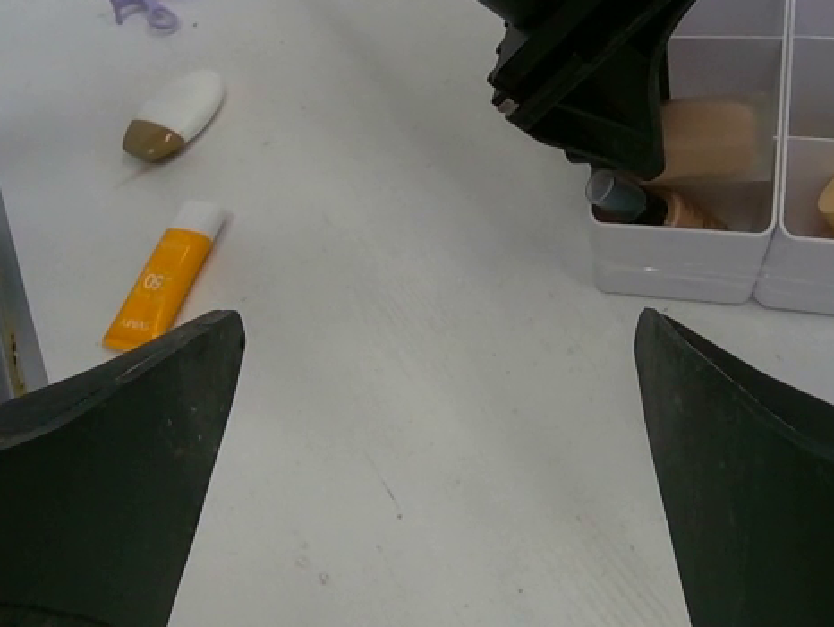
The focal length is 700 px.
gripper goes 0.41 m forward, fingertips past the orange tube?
yes
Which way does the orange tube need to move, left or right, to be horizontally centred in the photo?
right
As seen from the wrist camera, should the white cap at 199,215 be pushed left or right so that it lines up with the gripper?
right
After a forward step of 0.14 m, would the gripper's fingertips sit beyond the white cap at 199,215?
no
